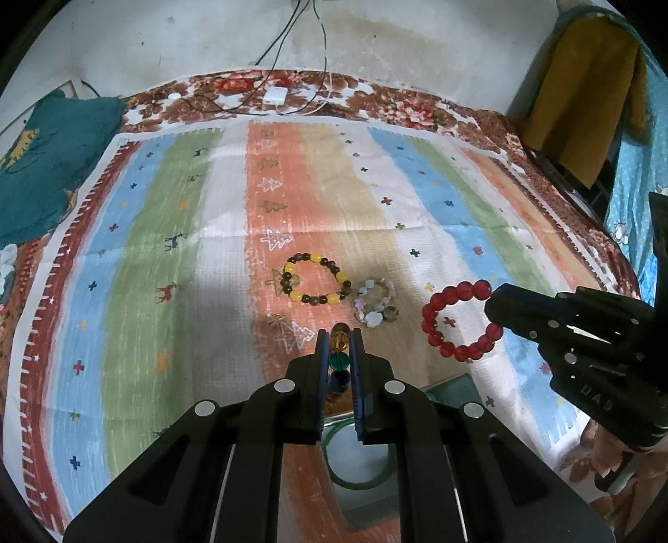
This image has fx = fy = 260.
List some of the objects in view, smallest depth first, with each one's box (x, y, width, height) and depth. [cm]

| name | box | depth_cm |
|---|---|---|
| green bangle | [321, 419, 74, 71] | 18.8 |
| black and yellow bracelet | [281, 253, 71, 53] | 28.7 |
| white power adapter | [262, 86, 26, 20] | 65.4 |

